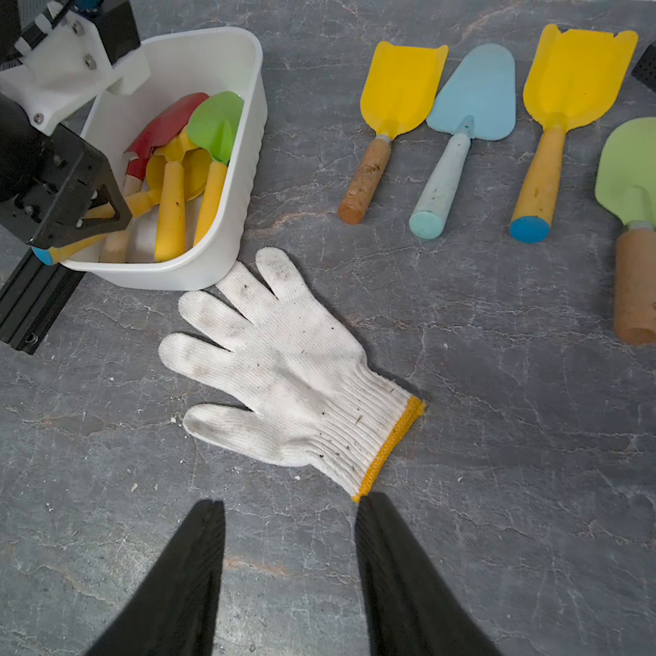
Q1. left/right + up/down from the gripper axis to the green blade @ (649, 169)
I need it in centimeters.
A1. right by 28.1, up by 5.6

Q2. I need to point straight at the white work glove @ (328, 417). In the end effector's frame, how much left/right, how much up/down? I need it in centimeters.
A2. right by 2.7, down by 9.2

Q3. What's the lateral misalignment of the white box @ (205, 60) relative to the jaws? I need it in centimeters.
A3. left by 9.1

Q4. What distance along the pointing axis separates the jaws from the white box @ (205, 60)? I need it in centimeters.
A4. 38.5

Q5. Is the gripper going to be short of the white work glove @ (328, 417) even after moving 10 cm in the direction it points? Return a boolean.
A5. true

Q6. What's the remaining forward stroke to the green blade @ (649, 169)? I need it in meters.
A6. 0.246

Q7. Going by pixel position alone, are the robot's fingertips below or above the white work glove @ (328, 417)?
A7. below

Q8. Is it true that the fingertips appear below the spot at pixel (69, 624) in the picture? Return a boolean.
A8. false

